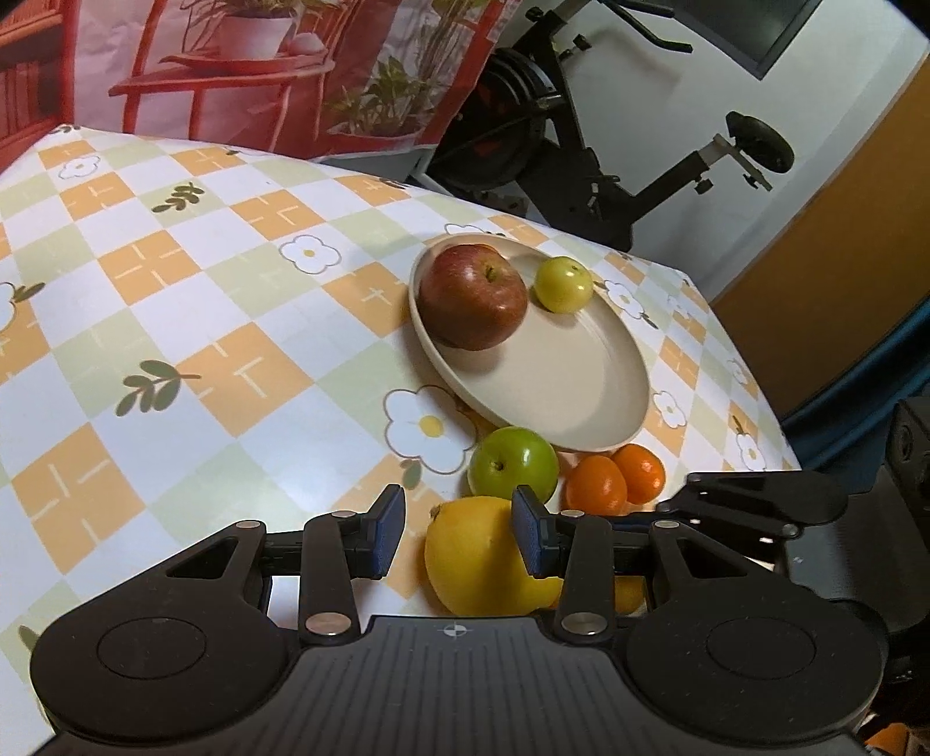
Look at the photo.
1. Of the green apple seen at (511, 457) and the red apple seen at (472, 300), which one is farther from the camera?
red apple
2. Would you mind estimating how wide the red apple seen at (472, 300) is? Measure in millimetres. Number only.
63
3. Give me the range from the camera to the beige plate. Measure in millimetres. Number only.
312
4. Tell me the distance between the green apple seen at (511, 457) and the yellow lemon seen at (476, 570). Measure in millimetres. Number only.
67
5. Depth of the yellow lemon seen at (476, 570) from the viewer? Measure in millimetres. Number only.
150
